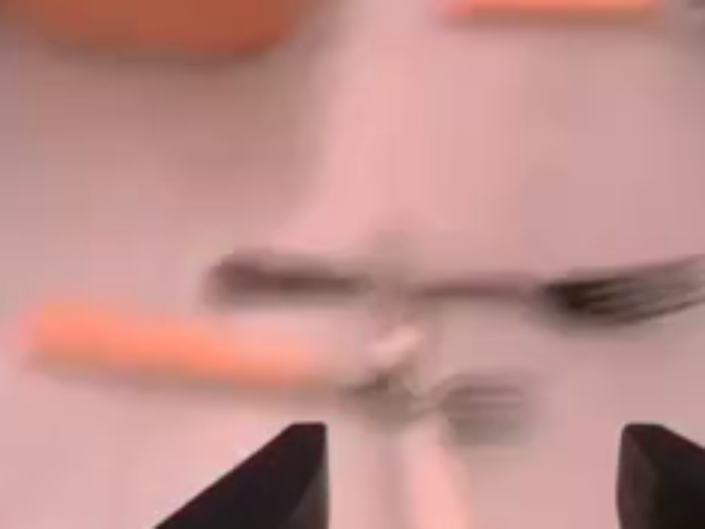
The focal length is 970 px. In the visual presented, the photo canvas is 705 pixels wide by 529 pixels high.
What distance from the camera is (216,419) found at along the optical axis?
1.253ft

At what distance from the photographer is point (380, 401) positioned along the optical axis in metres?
0.388

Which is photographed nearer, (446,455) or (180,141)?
(446,455)

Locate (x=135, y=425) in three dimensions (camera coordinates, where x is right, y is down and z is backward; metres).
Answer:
(-0.084, 0.063, -0.379)

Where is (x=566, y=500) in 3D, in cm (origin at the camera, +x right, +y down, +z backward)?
(8.3, 9.2, -37.1)

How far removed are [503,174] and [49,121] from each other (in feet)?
0.705

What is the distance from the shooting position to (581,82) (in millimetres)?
494

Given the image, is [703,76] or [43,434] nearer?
[43,434]

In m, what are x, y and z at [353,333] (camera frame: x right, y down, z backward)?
(0.001, 0.029, -0.405)

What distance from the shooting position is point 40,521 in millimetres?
357

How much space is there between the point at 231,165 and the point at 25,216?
0.308ft

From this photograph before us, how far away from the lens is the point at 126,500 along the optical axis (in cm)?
36.3

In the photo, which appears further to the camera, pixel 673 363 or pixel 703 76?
pixel 703 76

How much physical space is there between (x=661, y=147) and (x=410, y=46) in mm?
137

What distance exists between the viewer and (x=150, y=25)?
1.506 feet

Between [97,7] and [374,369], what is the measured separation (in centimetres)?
21.3

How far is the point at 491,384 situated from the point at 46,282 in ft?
0.630

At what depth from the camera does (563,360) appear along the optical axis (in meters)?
0.405

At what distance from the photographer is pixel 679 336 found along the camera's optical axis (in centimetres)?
41.5

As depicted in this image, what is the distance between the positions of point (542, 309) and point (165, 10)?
0.218 m

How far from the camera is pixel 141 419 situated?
0.381 m
